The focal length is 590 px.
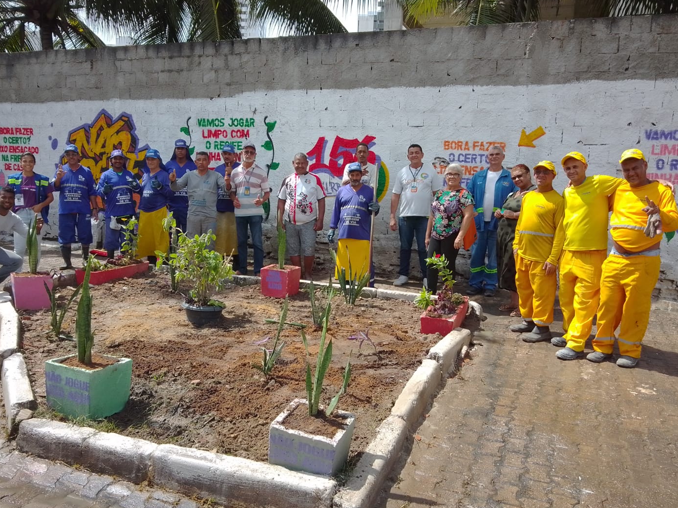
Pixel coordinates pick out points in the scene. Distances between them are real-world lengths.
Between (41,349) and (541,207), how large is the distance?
4.53 meters

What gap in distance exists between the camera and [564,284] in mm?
5408

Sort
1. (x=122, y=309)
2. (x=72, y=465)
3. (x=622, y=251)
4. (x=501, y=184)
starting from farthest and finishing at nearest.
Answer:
1. (x=501, y=184)
2. (x=122, y=309)
3. (x=622, y=251)
4. (x=72, y=465)

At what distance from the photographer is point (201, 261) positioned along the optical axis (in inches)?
216

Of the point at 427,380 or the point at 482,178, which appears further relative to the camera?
the point at 482,178

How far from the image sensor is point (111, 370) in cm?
361

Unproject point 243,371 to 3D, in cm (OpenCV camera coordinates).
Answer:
(-70, 86, 430)

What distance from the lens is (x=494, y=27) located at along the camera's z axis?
7.40m

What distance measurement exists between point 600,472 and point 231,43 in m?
7.54

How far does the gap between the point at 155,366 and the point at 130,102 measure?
6356 mm

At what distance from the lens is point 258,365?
4251 millimetres

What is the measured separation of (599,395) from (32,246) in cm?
525

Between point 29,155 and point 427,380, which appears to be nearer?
point 427,380

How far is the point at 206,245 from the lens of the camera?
6.03 metres

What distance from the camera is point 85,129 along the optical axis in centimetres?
977

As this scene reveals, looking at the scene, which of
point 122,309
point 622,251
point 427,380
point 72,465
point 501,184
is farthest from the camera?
point 501,184

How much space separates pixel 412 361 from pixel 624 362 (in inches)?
69.0

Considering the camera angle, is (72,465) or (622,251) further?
(622,251)

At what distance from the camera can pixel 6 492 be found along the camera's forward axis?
302 cm

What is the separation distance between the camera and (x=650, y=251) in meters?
4.83

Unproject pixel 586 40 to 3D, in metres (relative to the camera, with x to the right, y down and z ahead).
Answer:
(2.92, -2.53, 7.04)

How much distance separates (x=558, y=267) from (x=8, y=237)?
9.47 metres

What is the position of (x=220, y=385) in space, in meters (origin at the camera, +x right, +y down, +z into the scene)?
(-0.83, 0.92, 4.07)
